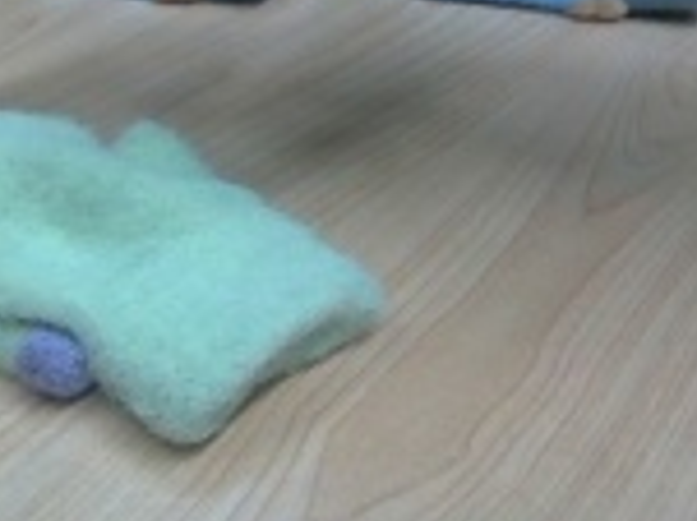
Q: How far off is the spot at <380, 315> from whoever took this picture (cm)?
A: 22.2
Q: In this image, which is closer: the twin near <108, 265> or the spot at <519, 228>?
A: twin near <108, 265>
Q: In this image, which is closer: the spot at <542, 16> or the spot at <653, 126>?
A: spot at <653, 126>
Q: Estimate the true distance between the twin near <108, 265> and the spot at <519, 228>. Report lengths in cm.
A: 10.7
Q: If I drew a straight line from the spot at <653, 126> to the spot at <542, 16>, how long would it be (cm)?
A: 9.6
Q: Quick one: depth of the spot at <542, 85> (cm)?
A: 33.6
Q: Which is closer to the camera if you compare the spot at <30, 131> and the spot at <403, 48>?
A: spot at <30, 131>
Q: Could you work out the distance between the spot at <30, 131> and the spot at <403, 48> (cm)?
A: 16.2
